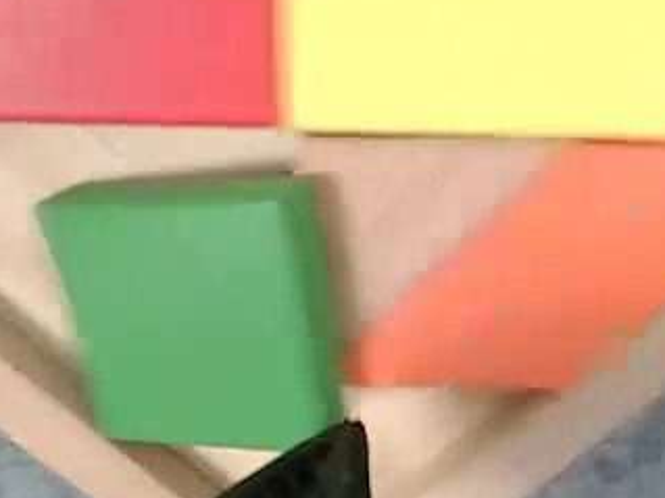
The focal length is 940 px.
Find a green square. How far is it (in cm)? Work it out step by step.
Pixel: (190, 307)
Opposite edges: (175, 175), (206, 444)
Span in pixels = √((206 − 175)² + (444 − 175)²) = 271 px
Actual span ≈ 3.9 cm
Depth = focal length × actual span / span in pixels = 940 × 3.9 / 271 = 13.5 cm
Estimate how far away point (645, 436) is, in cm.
15.1
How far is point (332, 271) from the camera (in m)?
0.13
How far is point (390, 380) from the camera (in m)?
0.14
